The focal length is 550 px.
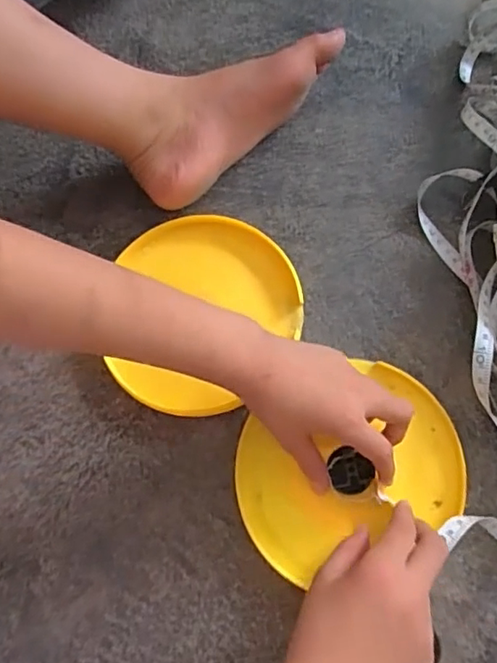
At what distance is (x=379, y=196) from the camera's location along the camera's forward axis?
1.418ft

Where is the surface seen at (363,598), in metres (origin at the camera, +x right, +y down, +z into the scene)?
(0.058, 0.129, 0.279)

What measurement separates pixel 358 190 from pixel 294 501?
24.5cm

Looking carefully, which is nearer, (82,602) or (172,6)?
(82,602)

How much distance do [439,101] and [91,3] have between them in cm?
34.4

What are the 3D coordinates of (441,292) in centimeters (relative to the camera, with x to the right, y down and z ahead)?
(14.8, -3.2, 40.5)

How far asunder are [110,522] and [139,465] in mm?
39

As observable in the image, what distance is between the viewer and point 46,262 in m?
0.258

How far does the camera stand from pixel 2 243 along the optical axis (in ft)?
0.814

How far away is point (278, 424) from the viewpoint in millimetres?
342

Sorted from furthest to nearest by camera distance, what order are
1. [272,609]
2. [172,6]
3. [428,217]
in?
[172,6] → [428,217] → [272,609]

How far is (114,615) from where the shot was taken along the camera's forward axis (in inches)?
15.04

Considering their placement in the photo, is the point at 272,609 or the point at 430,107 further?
the point at 430,107

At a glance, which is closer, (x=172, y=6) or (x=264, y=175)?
(x=264, y=175)

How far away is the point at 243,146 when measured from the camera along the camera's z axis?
1.417 ft

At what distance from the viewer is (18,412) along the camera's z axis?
0.421m

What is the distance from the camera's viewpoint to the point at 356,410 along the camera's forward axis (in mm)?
327

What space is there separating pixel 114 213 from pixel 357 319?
0.226 metres

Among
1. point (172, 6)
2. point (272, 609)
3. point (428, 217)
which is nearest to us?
point (272, 609)

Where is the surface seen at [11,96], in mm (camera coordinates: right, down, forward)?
(-144, -146, 336)

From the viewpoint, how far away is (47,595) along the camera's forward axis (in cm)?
38.7

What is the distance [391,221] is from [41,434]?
12.09 inches

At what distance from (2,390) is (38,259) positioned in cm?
20.7
